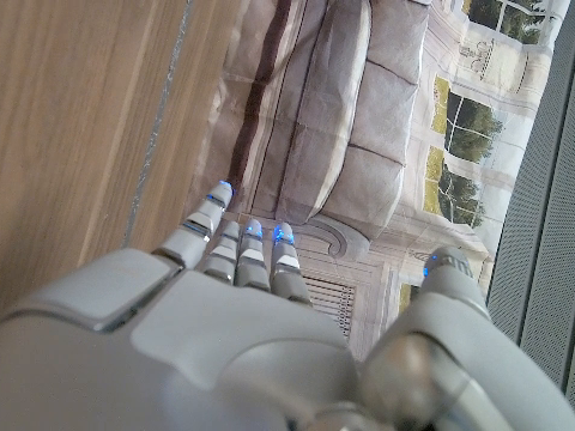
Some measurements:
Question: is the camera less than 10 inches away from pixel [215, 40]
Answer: No

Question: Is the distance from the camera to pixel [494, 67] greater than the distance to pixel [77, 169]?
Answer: Yes

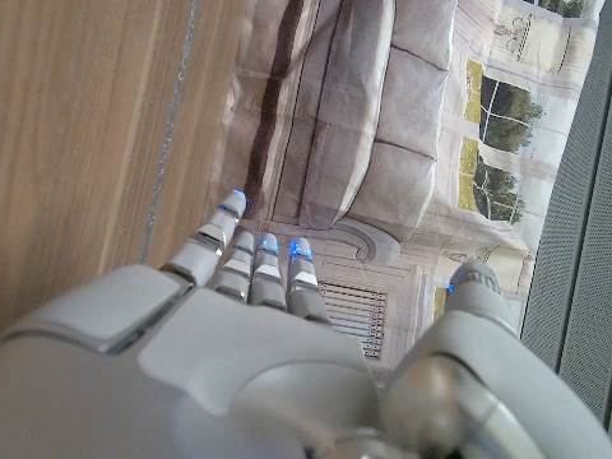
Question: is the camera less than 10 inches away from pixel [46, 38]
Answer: Yes

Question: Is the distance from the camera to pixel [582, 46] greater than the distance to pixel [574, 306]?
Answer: No

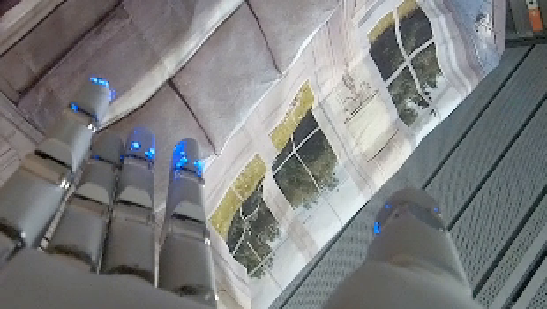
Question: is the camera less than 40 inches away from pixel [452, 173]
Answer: No

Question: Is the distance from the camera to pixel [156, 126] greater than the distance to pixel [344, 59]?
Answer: No

